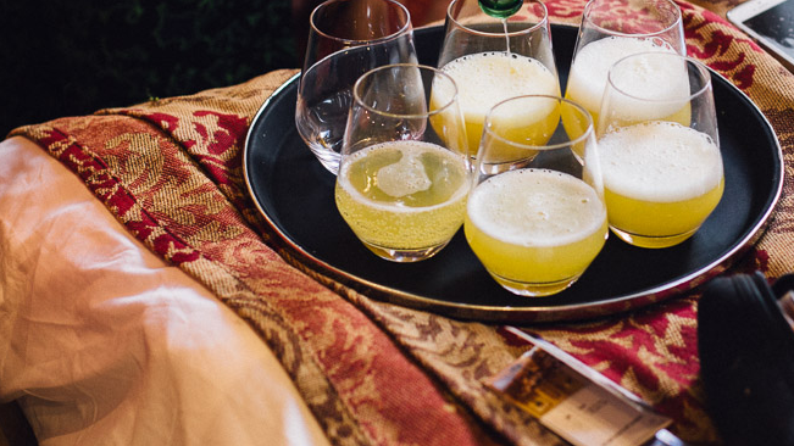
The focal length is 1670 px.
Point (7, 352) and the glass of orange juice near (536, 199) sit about 390 millimeters from each other.
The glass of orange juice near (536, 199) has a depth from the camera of 1044 millimeters.
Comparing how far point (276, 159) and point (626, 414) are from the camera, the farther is point (276, 159).
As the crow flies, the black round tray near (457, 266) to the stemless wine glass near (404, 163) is 76 millimeters.
